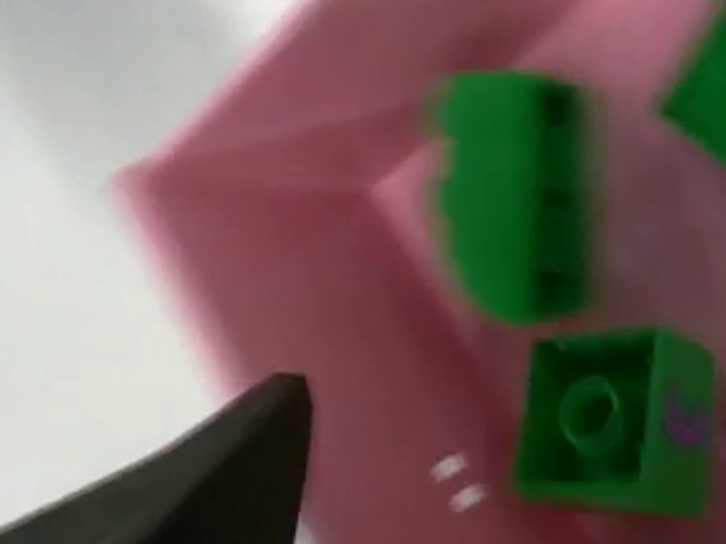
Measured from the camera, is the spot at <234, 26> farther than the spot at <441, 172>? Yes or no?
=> Yes
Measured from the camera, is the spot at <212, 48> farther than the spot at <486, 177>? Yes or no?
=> Yes
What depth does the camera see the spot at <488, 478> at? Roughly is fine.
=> The range from the camera to the spot at <488, 478> is 8 inches.
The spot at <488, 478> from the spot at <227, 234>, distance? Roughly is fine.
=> The estimated distance from the spot at <227, 234> to the spot at <488, 478> is 3 inches.
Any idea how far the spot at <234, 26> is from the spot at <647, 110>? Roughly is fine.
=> Measured point to point, the spot at <234, 26> and the spot at <647, 110> are 5 inches apart.
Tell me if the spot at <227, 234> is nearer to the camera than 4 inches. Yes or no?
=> No
